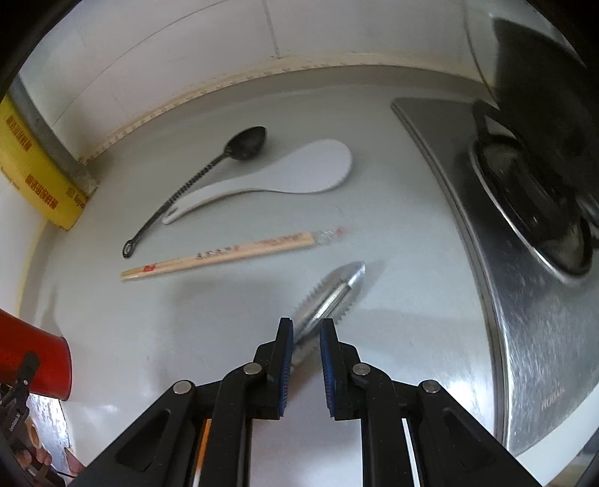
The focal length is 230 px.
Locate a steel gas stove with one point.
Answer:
[524,210]

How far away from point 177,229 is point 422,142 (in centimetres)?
25.8

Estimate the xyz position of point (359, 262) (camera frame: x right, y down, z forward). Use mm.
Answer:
(38, 0, 152)

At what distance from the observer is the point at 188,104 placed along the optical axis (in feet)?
0.890

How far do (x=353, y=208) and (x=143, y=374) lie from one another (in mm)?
219

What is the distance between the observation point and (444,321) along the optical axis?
0.124m

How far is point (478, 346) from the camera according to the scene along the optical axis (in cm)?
11.1

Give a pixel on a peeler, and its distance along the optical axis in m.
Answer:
[337, 292], 0.141 m

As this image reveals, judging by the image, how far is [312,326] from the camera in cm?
13.6

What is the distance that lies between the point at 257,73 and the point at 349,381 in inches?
14.56

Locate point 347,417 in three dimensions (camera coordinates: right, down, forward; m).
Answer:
(0.015, 0.052, 0.064)

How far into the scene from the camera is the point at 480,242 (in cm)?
13.3

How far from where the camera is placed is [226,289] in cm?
16.0

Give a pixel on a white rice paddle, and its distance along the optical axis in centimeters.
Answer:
[299, 172], 19.5 centimeters

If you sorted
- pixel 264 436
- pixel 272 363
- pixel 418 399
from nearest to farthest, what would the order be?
pixel 418 399 → pixel 272 363 → pixel 264 436

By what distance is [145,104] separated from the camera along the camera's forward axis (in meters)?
0.260

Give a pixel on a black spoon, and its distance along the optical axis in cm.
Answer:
[247, 143], 21.1 cm

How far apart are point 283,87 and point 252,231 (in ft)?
0.830

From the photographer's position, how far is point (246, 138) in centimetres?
21.3

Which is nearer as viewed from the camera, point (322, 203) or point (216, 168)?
point (322, 203)

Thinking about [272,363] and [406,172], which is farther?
[406,172]
